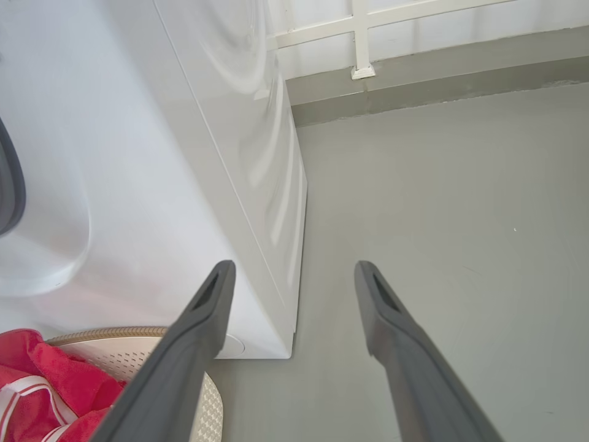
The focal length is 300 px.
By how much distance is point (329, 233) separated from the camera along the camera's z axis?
2.014 feet

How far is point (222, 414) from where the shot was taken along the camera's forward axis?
14.91 inches

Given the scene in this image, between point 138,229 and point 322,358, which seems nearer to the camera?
point 138,229

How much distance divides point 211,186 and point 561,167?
27.96 inches

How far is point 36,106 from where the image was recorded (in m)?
0.197

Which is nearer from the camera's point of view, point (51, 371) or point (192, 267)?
point (192, 267)

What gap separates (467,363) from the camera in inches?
15.06

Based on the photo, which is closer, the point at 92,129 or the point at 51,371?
the point at 92,129

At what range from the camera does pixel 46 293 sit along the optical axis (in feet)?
1.076

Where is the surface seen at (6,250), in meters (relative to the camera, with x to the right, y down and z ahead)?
(-0.318, 0.032, 0.313)

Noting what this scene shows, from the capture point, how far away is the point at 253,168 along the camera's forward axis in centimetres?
33.4

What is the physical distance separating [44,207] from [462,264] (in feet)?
1.832

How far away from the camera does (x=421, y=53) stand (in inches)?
42.51

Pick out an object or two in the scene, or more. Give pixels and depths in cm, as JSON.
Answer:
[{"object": "low wall ledge", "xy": [445, 67], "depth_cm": 94.2}]

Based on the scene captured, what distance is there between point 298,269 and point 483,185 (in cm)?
41.8

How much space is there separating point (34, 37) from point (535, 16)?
1339 mm

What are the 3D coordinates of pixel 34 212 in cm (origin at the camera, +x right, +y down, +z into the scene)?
(-24.2, -0.9, 27.0)

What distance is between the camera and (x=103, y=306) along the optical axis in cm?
34.0
